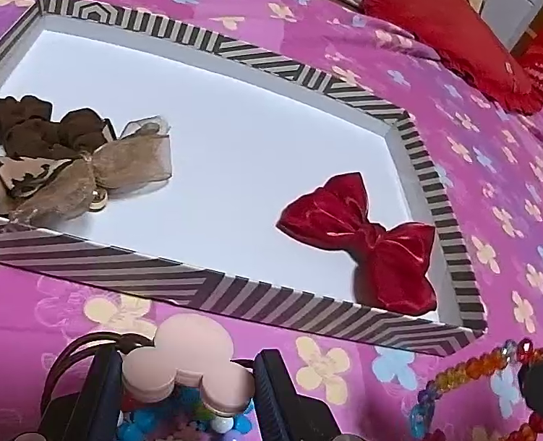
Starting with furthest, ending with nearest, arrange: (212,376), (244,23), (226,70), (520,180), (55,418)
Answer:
(520,180) > (244,23) > (226,70) > (212,376) > (55,418)

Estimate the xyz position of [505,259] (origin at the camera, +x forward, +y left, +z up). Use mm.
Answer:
(394, -232, -33)

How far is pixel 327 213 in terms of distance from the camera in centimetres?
27.6

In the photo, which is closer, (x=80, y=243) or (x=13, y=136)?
(x=80, y=243)

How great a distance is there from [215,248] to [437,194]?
0.188 meters

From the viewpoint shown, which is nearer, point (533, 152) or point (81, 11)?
point (81, 11)

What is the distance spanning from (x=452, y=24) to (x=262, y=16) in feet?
1.655

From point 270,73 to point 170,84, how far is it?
8.7 centimetres

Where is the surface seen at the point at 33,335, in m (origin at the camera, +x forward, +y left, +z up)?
(0.167, 0.101, -0.049)

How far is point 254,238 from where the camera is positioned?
10.17 inches

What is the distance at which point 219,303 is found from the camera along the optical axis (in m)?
0.205

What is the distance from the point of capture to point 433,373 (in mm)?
259

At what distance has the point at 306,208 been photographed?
0.276 meters

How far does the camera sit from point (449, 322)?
0.905 ft

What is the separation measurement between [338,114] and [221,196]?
0.571ft

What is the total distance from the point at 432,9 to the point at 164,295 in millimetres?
863

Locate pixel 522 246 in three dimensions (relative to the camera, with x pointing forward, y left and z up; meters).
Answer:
(0.434, -0.279, -0.022)

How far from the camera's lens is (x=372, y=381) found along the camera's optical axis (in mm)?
234

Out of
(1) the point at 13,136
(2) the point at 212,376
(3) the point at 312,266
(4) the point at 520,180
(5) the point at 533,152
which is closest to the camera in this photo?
(2) the point at 212,376

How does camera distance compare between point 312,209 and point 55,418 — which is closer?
point 55,418

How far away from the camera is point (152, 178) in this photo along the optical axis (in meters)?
0.239

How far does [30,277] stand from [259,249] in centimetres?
12.7

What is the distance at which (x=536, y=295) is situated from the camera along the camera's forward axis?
1.267 feet
